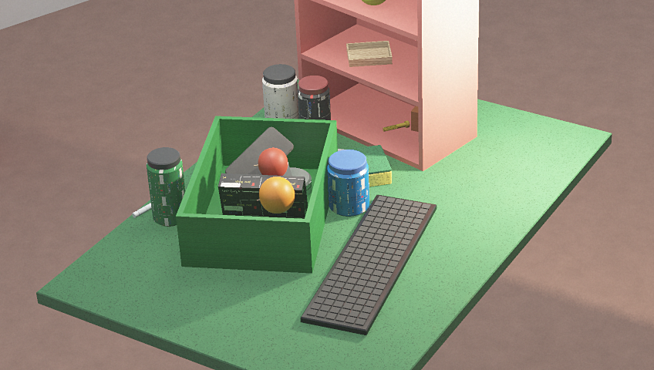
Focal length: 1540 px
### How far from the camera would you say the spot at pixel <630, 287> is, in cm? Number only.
438

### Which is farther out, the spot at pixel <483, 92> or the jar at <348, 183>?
spot at pixel <483, 92>

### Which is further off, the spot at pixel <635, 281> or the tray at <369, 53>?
spot at pixel <635, 281>

